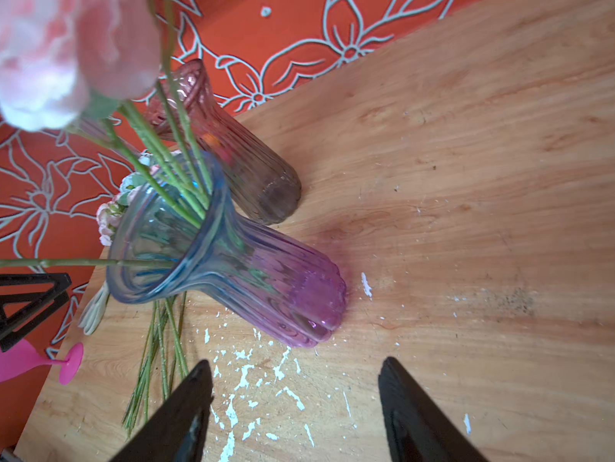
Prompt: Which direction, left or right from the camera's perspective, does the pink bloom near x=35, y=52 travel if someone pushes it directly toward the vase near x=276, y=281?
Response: Right.

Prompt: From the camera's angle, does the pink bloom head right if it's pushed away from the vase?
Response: No.

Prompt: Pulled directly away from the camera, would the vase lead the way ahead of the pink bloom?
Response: Yes.

